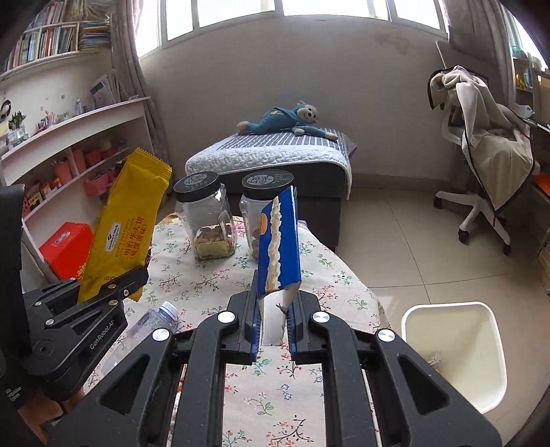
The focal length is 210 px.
Query: Find the depth of point 260,91.
1. 1586mm
2. 631mm
3. 1001mm
4. 398mm
Result: 3
Query: What's the range from the camera to point 317,207?
1. 666mm
2. 1299mm
3. 2535mm
Result: 1
Query: What's the z-distance of point 356,189 from the camera?
1. 4830mm
2. 1202mm
3. 2409mm
Result: 2
Query: Does point 333,280 sit beyond the 150mm mark from the camera?
1. Yes
2. No
Result: 1
Query: Point 252,170 or point 369,210, which one's closer?
1. point 369,210
2. point 252,170
Result: 2
